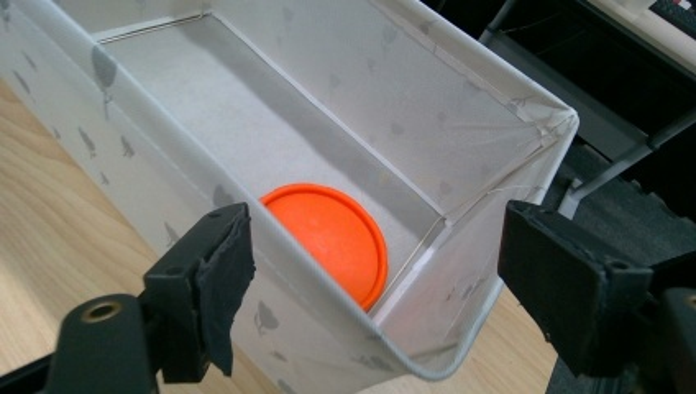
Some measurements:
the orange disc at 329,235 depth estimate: 15 inches
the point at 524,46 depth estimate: 60 inches
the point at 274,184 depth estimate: 16 inches
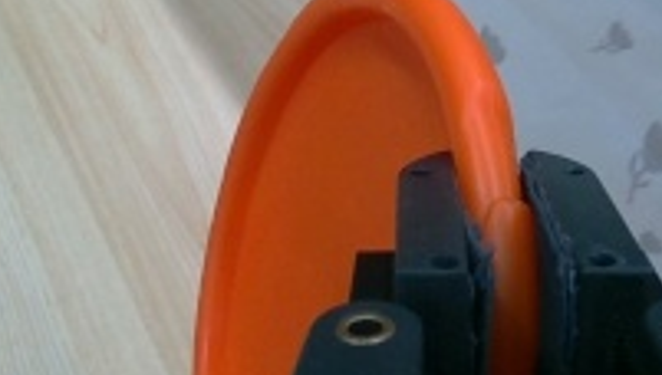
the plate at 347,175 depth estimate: 8 inches
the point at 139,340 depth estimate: 13 inches
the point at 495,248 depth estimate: 3 inches
